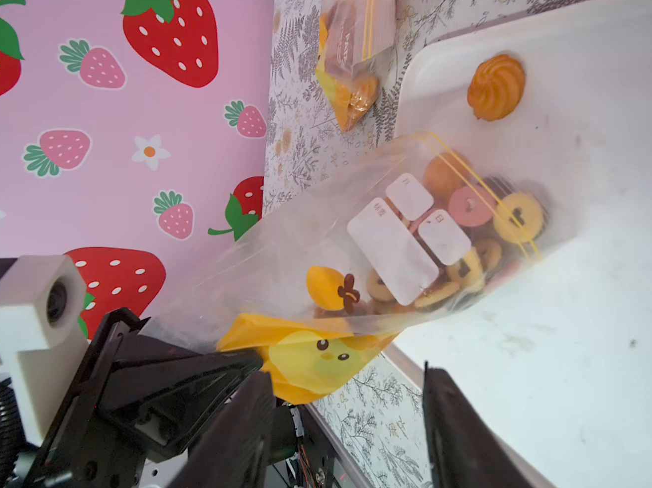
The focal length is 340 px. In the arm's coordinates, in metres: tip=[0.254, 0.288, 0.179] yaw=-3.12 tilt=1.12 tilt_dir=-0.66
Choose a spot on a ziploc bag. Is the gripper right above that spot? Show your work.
Ziploc bag: pixel (356, 18)
Going straight down, the gripper lands at: (607, 328)
Gap right in the picture: about -0.117 m
Gap up in the picture: about 0.208 m
Picture right, in the arm's axes = (cos(yaw), sin(yaw)) = (cos(-3.12), sin(-3.12)) = (-1.000, -0.022)
Picture up, in the arm's axes = (-sin(yaw), cos(yaw)) = (0.022, -1.000)
Move = gap right * picture right + gap up * picture up = -0.117 * (-1.000, -0.022) + 0.208 * (0.022, -1.000) = (0.122, -0.205) m
Goal = tip + move = (0.254, 0.288) + (0.122, -0.205) = (0.376, 0.083) m
Distance to move = sqrt(0.122^2 + (-0.205)^2) = 0.239 m
Lined up (within 0.02 m)? 0.239 >= 0.02, so no
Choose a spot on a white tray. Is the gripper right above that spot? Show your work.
White tray: pixel (641, 364)
Going straight down, the gripper lands at: (607, 328)
Gap right in the picture: about 0.013 m
Gap up in the picture: about -0.014 m
Picture right, in the arm's axes = (cos(yaw), sin(yaw)) = (cos(-3.12), sin(-3.12)) = (-1.000, -0.022)
Picture up, in the arm's axes = (-sin(yaw), cos(yaw)) = (0.022, -1.000)
Move = gap right * picture right + gap up * picture up = 0.013 * (-1.000, -0.022) + (-0.014) * (0.022, -1.000) = (-0.013, 0.014) m
Goal = tip + move = (0.254, 0.288) + (-0.013, 0.014) = (0.241, 0.302) m
Distance to move = sqrt((-0.013)^2 + 0.014^2) = 0.019 m
Lined up (within 0.02 m)? 0.019 < 0.02, so yes
